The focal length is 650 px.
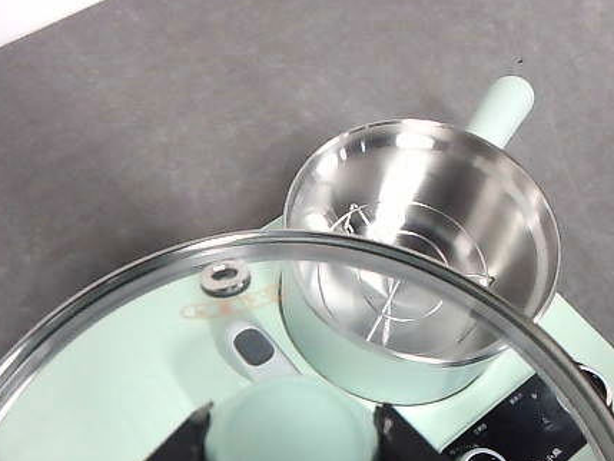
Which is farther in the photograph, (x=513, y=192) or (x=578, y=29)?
(x=578, y=29)

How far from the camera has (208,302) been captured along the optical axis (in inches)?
15.86

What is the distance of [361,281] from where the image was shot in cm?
37.5

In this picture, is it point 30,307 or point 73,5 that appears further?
point 73,5

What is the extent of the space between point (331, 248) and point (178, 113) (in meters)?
0.43

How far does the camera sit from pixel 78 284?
0.49m

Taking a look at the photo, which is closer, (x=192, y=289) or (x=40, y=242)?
(x=192, y=289)

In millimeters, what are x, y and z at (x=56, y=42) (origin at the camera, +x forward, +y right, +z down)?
(607, -230, -172)

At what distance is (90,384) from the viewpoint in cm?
36.7

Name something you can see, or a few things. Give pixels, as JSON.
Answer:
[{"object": "small steamer", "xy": [392, 299]}, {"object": "glass lid", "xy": [110, 360]}]

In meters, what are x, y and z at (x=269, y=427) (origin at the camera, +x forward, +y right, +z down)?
(0.109, -0.006, 0.034)

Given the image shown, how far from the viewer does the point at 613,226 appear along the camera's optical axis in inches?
21.79

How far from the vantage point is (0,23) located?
579 mm

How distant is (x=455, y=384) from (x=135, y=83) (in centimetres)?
38.8

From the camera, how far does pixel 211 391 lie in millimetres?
371

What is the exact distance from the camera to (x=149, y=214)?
525mm

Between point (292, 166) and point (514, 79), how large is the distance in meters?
0.19

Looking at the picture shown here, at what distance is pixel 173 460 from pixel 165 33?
0.58 meters
